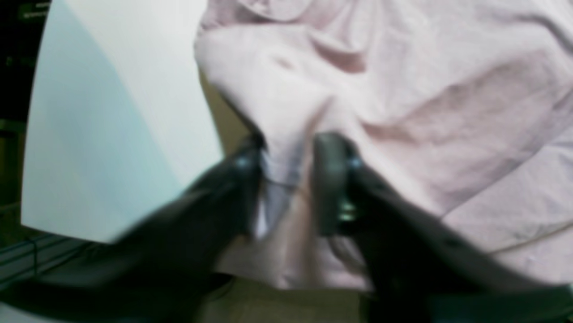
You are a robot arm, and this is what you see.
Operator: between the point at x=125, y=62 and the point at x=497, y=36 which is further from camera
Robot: the point at x=125, y=62
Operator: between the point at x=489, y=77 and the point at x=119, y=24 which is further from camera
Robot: the point at x=119, y=24
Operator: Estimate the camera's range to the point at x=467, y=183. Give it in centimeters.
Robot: approximately 15.8 cm
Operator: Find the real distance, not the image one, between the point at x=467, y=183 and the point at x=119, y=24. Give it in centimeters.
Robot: approximately 28.2 cm
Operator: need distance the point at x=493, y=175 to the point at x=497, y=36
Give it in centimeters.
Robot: approximately 8.8 cm
